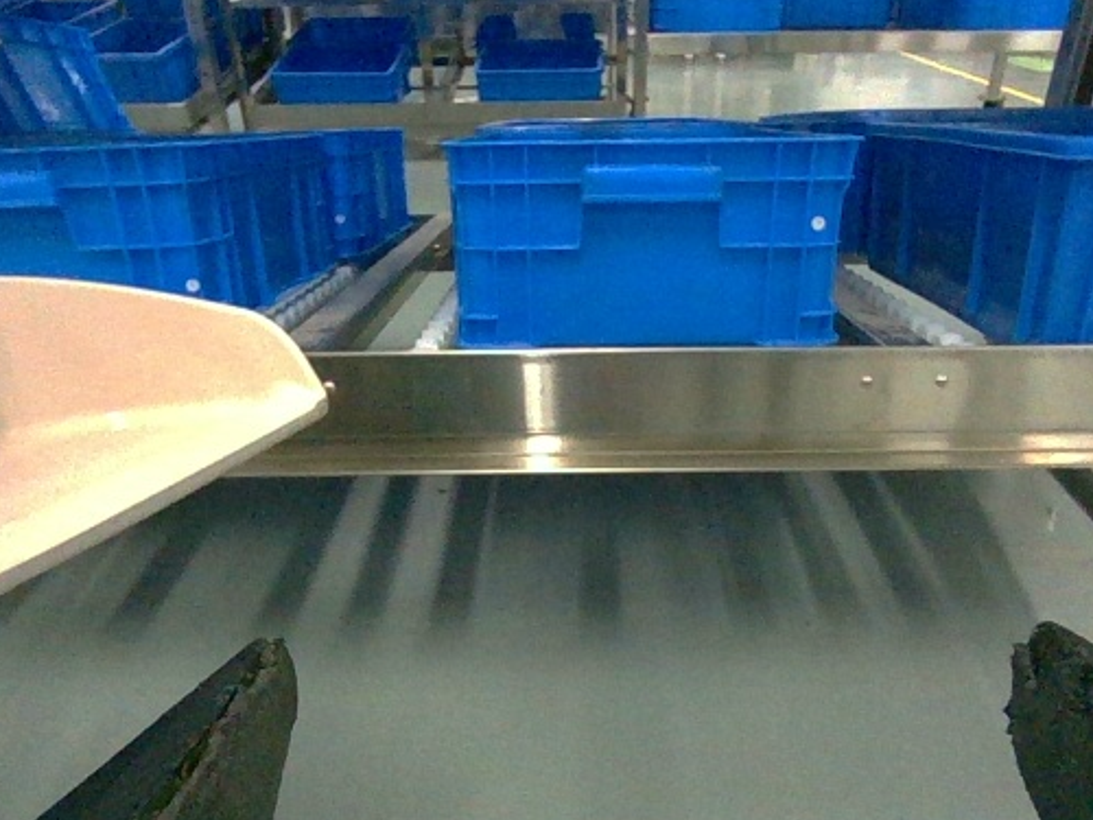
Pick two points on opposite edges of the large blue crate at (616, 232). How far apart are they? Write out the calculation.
True size ≈ 28.2 cm
Opposite edges: (456, 234), (839, 231)
Size in the image = √((839 − 456)² + (234 − 231)²) = 383 px
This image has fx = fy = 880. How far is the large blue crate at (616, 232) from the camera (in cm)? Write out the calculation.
Distance = focal length × true size / size in the image = 880 × 28.2 / 383 = 64.8 cm
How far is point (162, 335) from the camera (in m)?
0.29
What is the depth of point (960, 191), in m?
0.79
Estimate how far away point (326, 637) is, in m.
0.98
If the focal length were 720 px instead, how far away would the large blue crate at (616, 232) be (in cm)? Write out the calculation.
Distance = focal length × true size / size in the image = 720 × 28.2 / 383 = 53.0 cm
